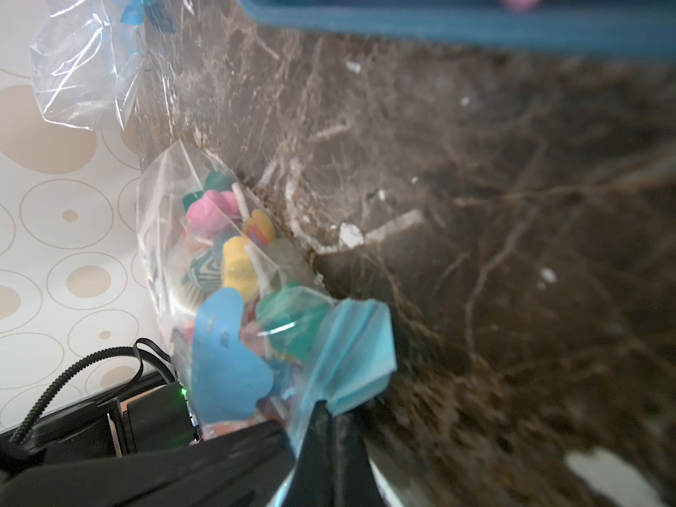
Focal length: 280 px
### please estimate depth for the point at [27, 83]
~34.6 centimetres

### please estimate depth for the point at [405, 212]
~6.3 centimetres

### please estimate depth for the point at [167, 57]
~18.4 centimetres

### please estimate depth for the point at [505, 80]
~4.4 centimetres

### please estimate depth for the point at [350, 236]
~7.9 centimetres

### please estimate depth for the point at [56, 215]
~41.1 centimetres

